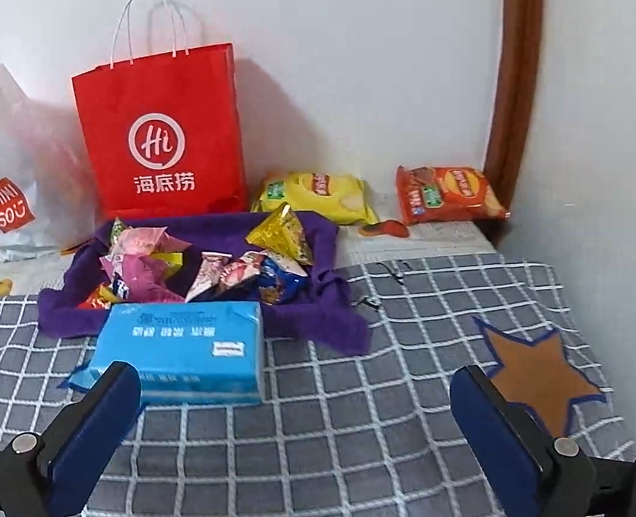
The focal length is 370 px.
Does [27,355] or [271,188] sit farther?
[271,188]

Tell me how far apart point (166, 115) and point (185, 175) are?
0.302 feet

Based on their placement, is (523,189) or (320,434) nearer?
(320,434)

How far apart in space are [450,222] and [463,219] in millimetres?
27

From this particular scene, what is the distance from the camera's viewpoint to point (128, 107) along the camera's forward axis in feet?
1.38

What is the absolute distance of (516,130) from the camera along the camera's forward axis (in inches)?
22.49

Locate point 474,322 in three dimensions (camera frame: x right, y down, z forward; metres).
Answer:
(0.183, 0.074, 0.398)

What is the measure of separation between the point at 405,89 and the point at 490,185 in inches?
9.94

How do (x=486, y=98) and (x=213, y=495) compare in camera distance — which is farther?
(x=486, y=98)

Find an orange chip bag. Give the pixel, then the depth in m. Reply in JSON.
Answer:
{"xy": [449, 193], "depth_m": 0.590}

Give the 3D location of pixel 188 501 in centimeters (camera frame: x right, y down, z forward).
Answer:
(-9.7, 18.9, 22.7)

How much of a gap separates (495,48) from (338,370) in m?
0.59

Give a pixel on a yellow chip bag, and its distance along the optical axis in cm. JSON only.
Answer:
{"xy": [319, 195], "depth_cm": 56.5}

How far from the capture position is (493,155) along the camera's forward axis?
62.7cm

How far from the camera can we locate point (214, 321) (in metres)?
0.32

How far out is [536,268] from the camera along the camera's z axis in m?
0.49

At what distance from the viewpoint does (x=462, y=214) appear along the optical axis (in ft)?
1.95

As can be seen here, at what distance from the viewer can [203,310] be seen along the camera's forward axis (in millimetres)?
328

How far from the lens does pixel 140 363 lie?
0.912 feet
